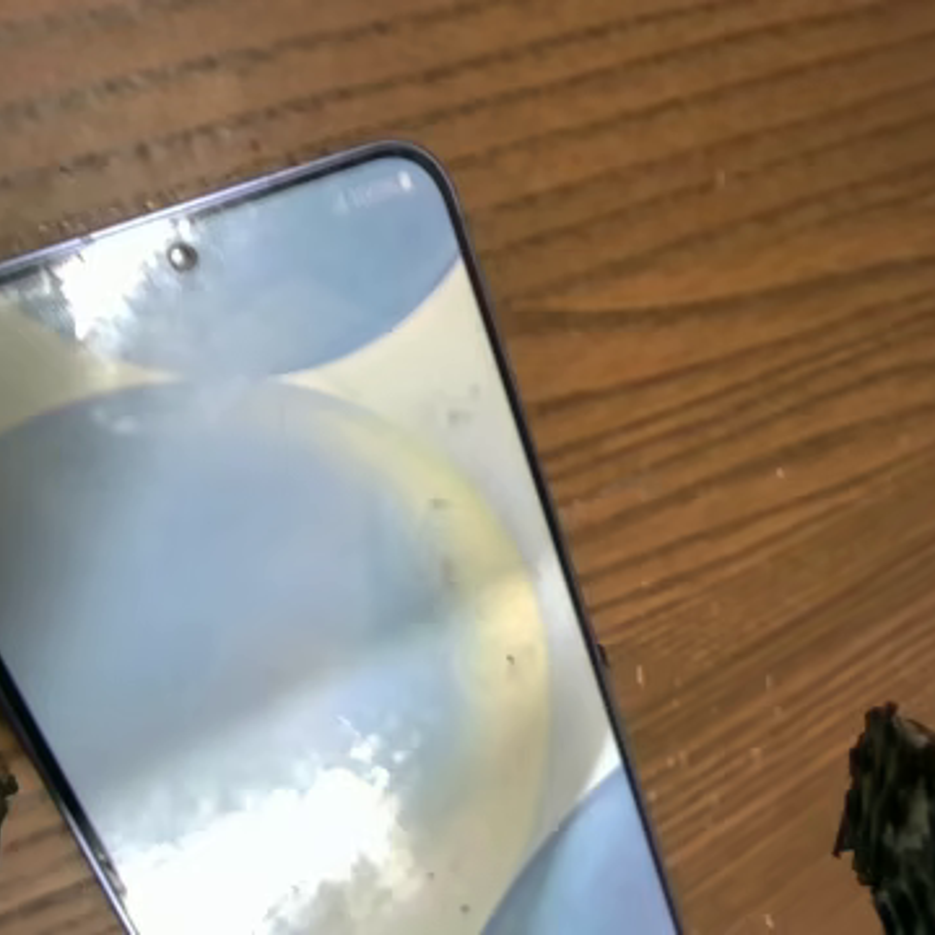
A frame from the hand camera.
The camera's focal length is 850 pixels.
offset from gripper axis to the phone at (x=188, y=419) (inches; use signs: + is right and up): (-1.0, +1.3)
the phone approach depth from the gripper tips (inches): 1.0
